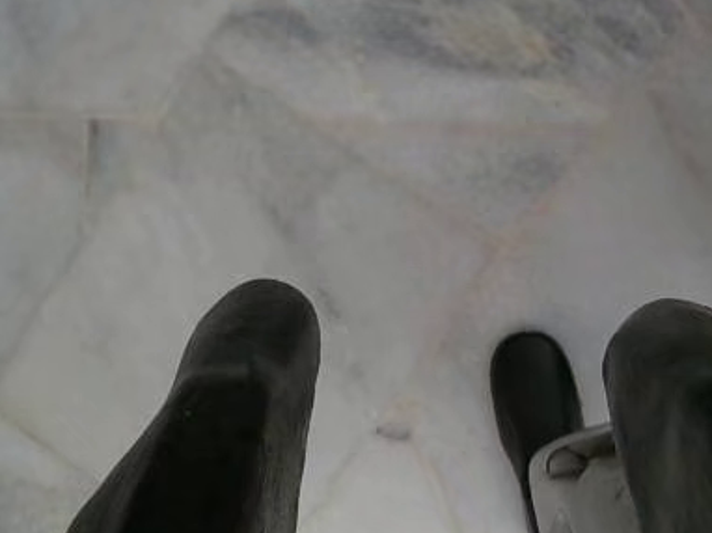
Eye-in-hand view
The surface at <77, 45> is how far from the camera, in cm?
70.6 centimetres
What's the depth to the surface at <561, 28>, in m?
0.636 metres
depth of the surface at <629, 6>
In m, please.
0.627 metres
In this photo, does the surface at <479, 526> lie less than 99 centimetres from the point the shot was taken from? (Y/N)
Y
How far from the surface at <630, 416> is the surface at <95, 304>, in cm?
67.0 centimetres
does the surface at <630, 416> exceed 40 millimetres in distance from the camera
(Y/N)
Y
